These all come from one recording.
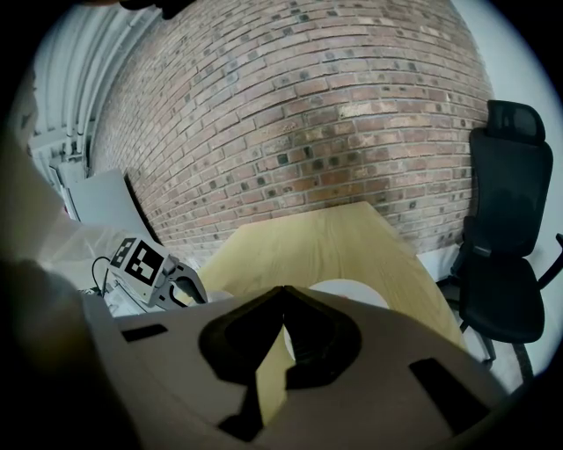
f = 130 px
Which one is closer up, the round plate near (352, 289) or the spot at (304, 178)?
The round plate near (352, 289)
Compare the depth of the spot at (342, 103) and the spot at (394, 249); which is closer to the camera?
The spot at (394, 249)
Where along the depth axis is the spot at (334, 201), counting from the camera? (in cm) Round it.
54 cm
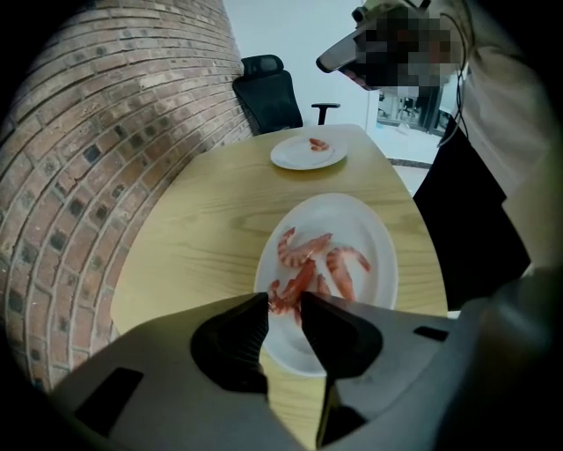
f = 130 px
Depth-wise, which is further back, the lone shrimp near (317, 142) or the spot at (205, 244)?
The lone shrimp near (317, 142)
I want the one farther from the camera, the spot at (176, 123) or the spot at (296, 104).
The spot at (296, 104)
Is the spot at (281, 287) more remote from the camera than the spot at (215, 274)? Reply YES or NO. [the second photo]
NO
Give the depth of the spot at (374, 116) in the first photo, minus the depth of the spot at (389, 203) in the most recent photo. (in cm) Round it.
20 cm
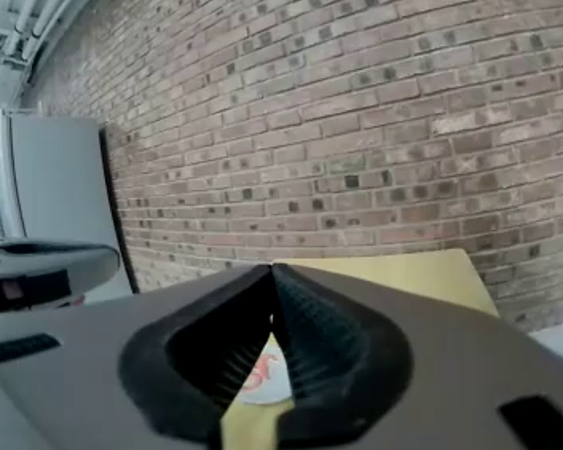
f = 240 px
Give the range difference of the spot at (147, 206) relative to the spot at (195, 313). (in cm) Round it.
111 cm
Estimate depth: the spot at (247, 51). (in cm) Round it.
69 cm
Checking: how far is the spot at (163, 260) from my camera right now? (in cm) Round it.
125 cm
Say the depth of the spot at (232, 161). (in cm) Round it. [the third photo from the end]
55 cm
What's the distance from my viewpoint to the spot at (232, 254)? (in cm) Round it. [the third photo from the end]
44 cm
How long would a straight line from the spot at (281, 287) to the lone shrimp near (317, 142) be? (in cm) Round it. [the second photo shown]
29 cm
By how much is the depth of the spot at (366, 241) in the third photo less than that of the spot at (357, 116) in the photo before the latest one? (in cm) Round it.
21 cm
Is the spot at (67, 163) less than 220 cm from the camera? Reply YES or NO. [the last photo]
YES
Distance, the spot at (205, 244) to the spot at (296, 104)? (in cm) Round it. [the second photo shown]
133 cm
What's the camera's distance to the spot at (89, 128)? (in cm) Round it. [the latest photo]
109 cm
